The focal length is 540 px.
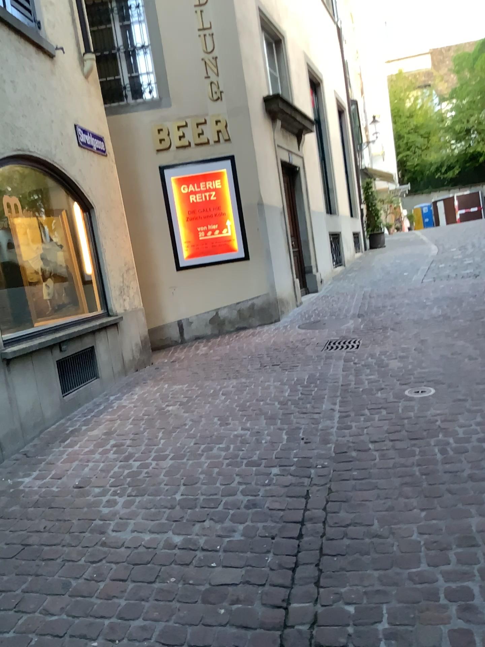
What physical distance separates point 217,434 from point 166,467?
1.73 feet

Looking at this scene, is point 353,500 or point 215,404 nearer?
point 353,500

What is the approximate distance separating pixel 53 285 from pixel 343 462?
292 cm

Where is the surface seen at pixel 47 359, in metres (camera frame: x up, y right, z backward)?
(-0.33, -1.51, -4.21)

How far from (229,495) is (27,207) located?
9.58 feet

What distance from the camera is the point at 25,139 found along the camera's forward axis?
4.32m

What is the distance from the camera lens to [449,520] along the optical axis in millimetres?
2250

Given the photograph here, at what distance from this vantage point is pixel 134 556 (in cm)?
231

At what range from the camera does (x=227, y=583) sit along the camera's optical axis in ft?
6.77

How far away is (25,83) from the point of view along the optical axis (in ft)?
14.3

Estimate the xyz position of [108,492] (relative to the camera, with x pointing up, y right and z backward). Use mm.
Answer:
(-946, -712, -2900)

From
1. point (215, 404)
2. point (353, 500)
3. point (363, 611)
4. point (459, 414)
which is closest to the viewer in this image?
point (363, 611)

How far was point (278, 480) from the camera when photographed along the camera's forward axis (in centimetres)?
284

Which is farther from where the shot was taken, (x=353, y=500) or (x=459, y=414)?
(x=459, y=414)

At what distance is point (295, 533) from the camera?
92.2 inches

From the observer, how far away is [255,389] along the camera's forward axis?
453 cm

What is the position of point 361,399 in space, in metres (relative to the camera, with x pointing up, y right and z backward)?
(-0.60, 0.87, -3.94)

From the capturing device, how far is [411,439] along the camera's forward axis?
3.09 meters

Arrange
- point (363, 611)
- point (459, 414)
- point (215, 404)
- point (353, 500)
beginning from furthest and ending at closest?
point (215, 404) → point (459, 414) → point (353, 500) → point (363, 611)

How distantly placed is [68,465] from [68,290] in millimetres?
1937

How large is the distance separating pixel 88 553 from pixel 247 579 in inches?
29.3

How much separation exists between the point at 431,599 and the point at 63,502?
6.15 feet

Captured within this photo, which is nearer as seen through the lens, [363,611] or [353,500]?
[363,611]
